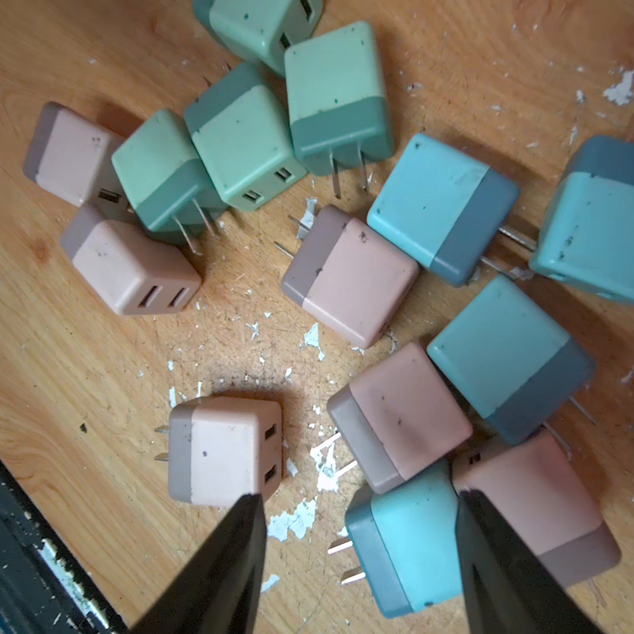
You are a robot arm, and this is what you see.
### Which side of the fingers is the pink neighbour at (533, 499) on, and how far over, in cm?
Probably 6.0 cm to the right.

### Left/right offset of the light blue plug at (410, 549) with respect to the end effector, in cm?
I'd say 1.8 cm to the right.

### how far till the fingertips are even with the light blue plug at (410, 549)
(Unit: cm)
2.0 cm.

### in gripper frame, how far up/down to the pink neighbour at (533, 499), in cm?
Move 2.4 cm down.

